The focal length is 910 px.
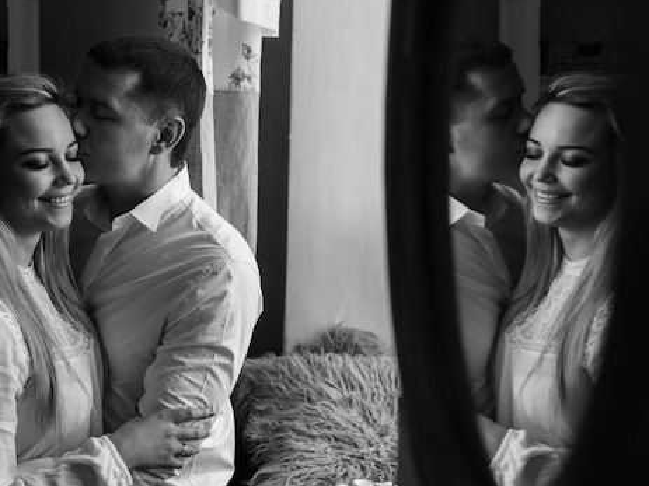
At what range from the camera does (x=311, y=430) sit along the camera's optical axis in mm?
1729

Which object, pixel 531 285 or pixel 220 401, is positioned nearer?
pixel 531 285

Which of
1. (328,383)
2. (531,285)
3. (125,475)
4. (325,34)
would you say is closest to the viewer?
(531,285)

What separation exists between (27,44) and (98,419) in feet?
4.17

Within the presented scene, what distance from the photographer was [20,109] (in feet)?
3.95

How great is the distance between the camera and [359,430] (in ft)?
5.68

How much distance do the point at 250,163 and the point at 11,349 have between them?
105 cm

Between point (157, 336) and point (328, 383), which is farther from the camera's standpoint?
point (328, 383)

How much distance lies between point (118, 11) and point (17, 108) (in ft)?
4.34

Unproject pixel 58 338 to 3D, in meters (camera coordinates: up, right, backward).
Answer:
(-0.12, -0.34, -1.16)

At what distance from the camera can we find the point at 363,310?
232 cm

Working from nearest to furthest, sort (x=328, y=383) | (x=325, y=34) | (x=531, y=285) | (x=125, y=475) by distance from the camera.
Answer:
(x=531, y=285), (x=125, y=475), (x=328, y=383), (x=325, y=34)

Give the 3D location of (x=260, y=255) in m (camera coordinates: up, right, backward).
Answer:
(-0.03, -0.18, -2.48)

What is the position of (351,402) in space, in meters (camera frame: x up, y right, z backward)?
(-0.32, 0.05, -1.82)

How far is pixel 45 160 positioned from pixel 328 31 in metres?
1.17

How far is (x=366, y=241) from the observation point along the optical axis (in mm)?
2316

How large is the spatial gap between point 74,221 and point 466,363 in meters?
1.11

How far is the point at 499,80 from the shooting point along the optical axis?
283mm

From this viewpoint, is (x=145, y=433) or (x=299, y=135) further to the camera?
(x=299, y=135)

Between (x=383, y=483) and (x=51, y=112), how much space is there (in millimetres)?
868

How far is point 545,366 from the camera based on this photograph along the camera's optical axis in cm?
27

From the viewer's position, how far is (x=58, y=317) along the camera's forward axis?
3.90 feet

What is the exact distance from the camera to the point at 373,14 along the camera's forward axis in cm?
227
